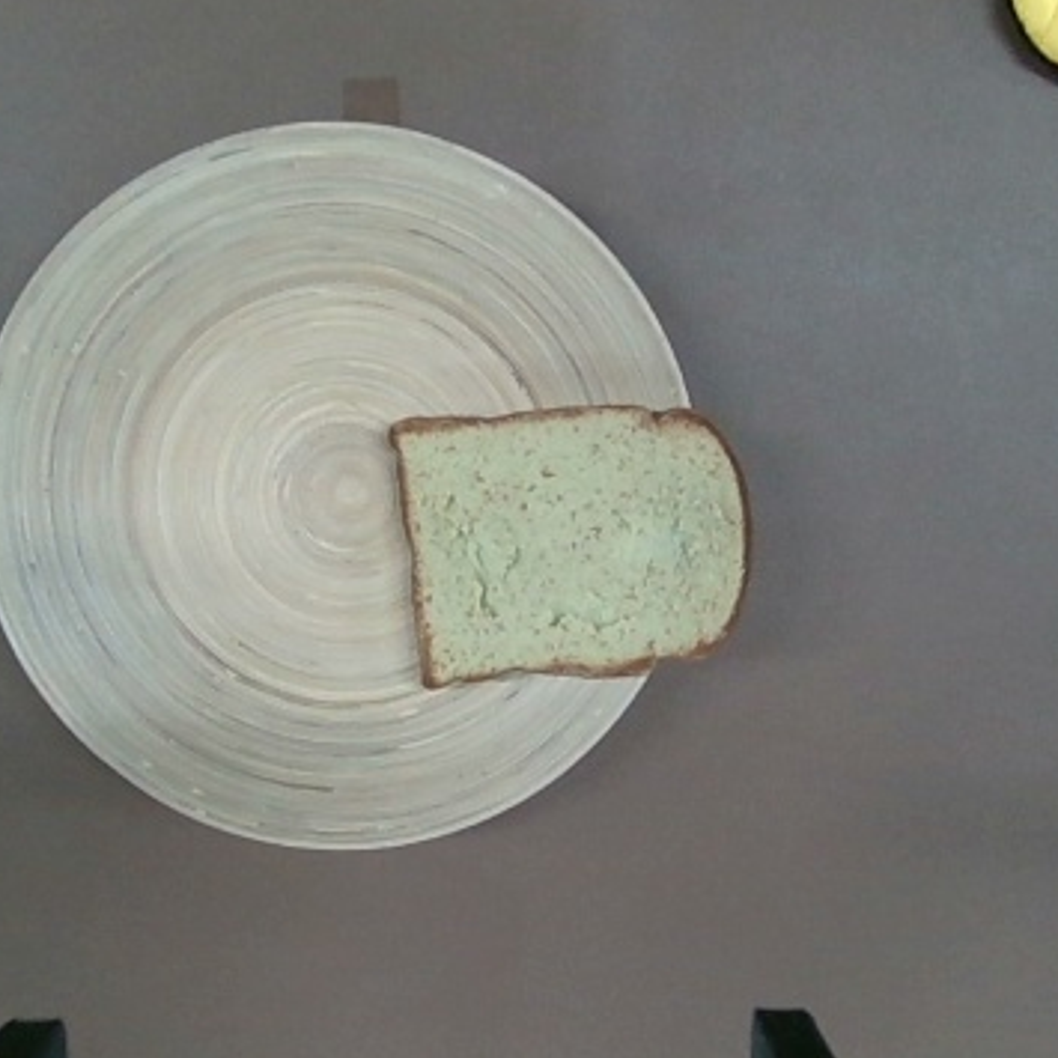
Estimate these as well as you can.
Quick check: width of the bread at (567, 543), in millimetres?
My estimate is 139mm.
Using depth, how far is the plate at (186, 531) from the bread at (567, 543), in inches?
About 6.6in, straight-line.
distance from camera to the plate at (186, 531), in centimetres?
The depth is 50.7cm.
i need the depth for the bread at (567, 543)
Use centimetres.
That's 47.4cm.
